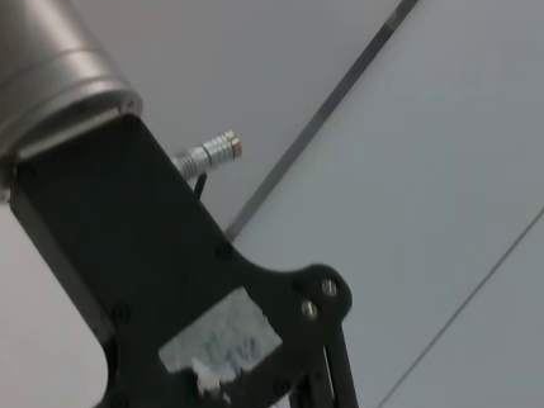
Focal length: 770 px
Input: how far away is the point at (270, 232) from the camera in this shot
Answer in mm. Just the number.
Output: 1122
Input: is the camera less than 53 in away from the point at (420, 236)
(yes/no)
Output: yes
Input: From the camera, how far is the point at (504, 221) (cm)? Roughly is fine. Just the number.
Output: 87
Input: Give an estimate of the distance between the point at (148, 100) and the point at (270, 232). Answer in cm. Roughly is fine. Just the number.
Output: 26
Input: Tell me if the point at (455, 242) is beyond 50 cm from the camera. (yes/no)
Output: yes
